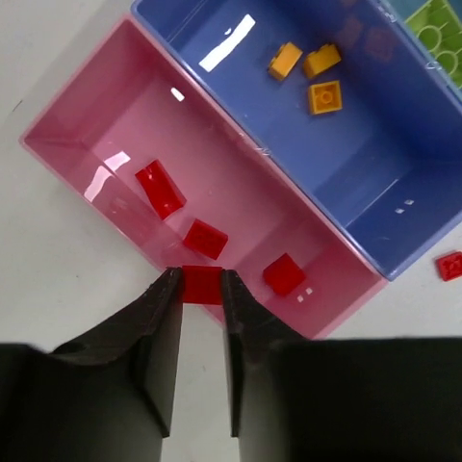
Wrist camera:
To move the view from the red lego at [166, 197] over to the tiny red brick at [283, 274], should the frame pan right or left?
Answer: right
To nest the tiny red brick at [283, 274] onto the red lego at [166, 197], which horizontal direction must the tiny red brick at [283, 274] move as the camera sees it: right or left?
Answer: left
